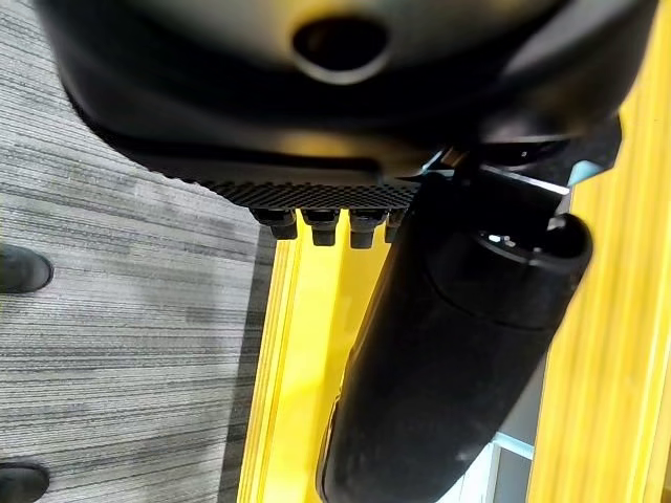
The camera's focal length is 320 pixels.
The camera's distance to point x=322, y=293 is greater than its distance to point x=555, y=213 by 17.2 inches.
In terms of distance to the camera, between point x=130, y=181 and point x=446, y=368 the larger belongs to point x=130, y=181.
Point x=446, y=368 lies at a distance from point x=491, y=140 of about 1.7 inches.
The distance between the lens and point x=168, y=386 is 22.5 inches.
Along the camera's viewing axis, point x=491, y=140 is 2.1 inches out.
